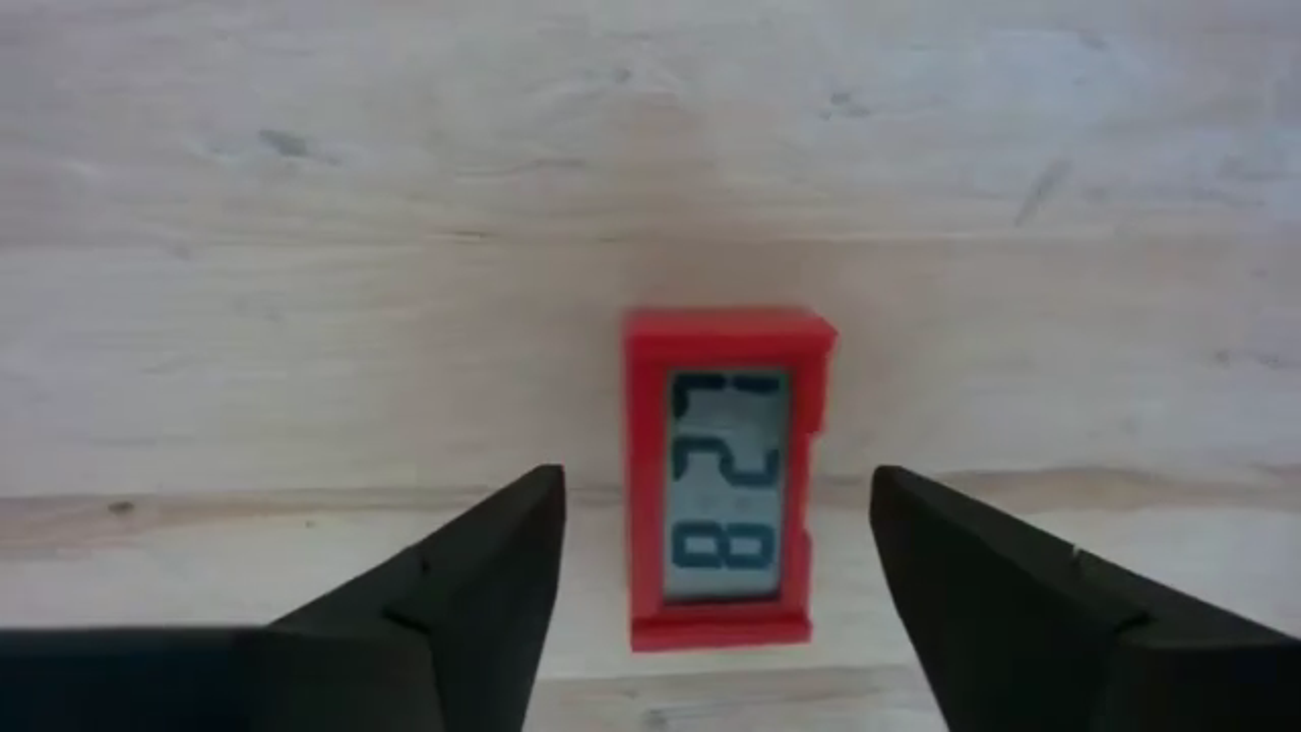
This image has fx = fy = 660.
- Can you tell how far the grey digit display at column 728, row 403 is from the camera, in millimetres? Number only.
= 111
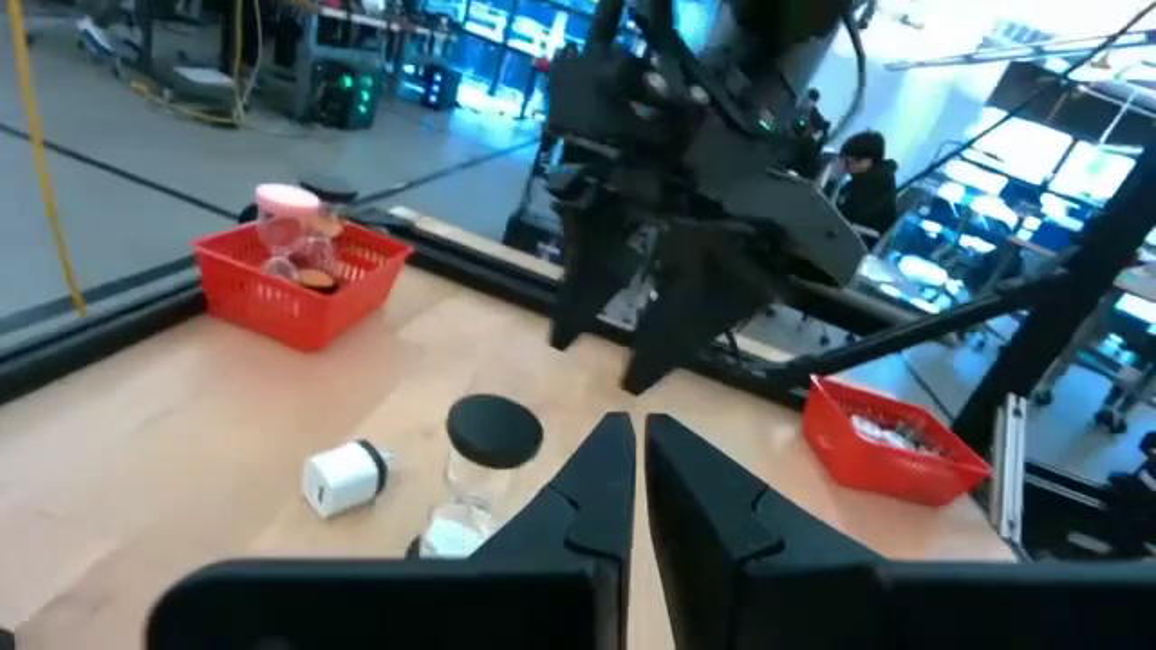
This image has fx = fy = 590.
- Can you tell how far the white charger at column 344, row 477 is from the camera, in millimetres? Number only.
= 309
